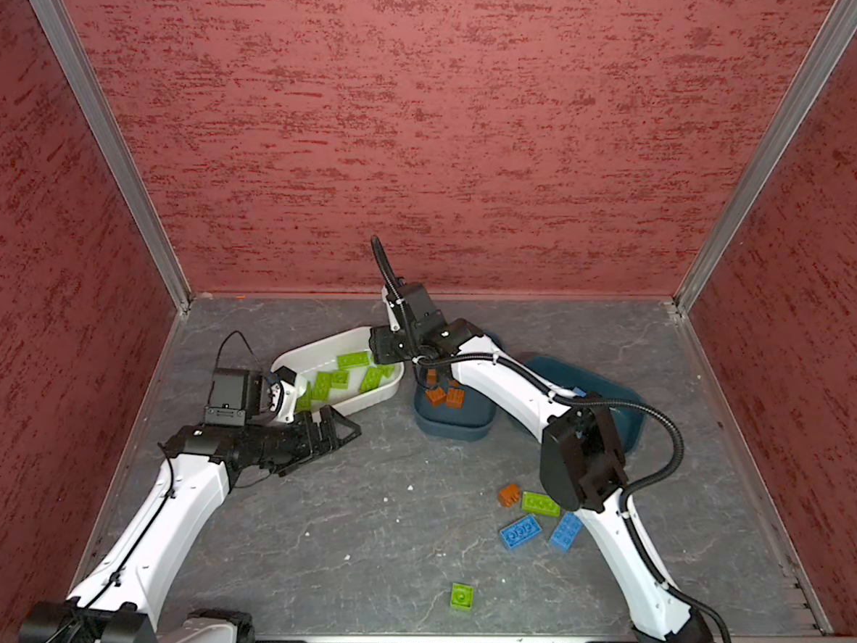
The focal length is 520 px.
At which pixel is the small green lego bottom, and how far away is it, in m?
(462, 596), 0.834 m
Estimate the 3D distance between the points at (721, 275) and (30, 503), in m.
1.373
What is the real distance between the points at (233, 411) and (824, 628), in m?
0.981
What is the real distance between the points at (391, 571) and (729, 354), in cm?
84.1
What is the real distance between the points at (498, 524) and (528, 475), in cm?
11.3
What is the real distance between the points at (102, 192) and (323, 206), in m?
0.405
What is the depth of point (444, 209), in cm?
108.6
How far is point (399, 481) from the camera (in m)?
0.949
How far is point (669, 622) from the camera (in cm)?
65.0
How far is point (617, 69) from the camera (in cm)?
87.9
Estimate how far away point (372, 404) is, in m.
1.032
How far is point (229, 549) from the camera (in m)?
0.868
